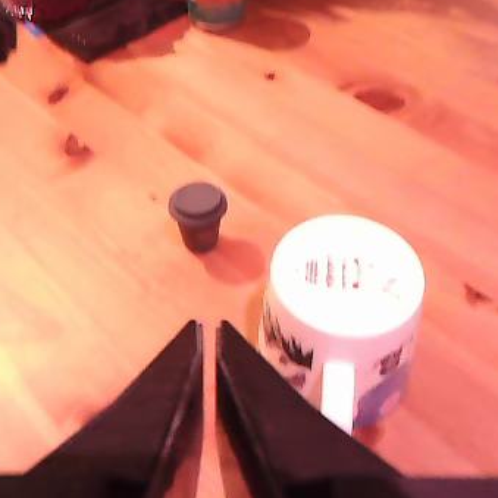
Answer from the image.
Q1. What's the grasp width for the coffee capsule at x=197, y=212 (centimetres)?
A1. The coffee capsule at x=197, y=212 is approximately 3.1 cm in width.

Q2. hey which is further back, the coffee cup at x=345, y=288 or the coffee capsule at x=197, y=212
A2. Measured from the camera, the farther of the coffee cup at x=345, y=288 and the coffee capsule at x=197, y=212 is the coffee capsule.

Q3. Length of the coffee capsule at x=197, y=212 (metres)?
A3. At its longest, the coffee capsule at x=197, y=212 measures roughly 0.047 m.

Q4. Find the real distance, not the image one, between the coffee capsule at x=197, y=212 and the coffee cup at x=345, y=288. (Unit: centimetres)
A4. The distance separating the coffee capsule at x=197, y=212 and the coffee cup at x=345, y=288 is roughly 12.6 cm.

